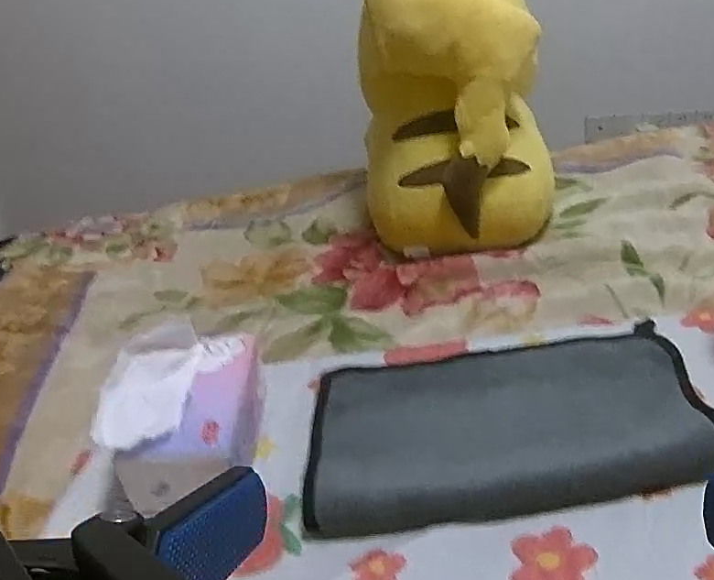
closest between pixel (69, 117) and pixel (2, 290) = pixel (2, 290)
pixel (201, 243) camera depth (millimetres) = 981
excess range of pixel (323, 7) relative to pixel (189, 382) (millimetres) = 1143
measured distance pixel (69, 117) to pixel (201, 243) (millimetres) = 1078
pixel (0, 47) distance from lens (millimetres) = 1667
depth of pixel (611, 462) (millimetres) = 427
